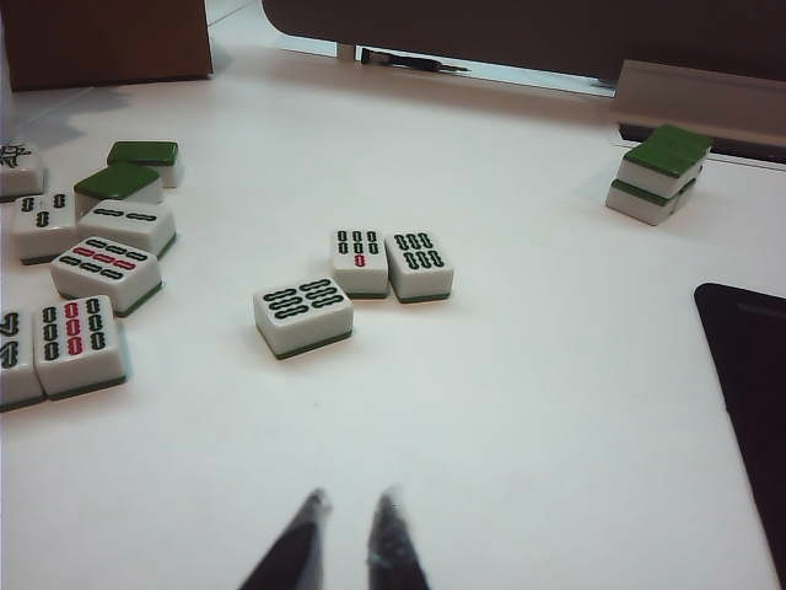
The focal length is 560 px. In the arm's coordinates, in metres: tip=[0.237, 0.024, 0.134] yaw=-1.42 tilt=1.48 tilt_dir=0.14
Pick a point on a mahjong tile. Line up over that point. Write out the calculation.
Mahjong tile: at (303, 316)
Going straight down, the gripper lands: below the image
Gap right in the image ≈ -0.038 m
Gap up in the image ≈ 0.175 m
Image right, in the arm's axes = (cos(yaw), sin(yaw)) = (cos(-1.42), sin(-1.42)) = (0.150, -0.989)
Image up, in the arm's axes = (-sin(yaw), cos(yaw)) = (0.989, 0.150)
Move = gap right × image right + gap up × image up = -0.038 × (0.150, -0.989) + 0.175 × (0.989, 0.150) = (0.167, 0.064) m
Target = tip + move = (0.237, 0.024) + (0.167, 0.064) = (0.404, 0.088) m
Length of the move = √(0.167² + 0.064²) = 0.179 m
Lined up before the move (within 0.02 m)? 0.179 ≥ 0.02, so no
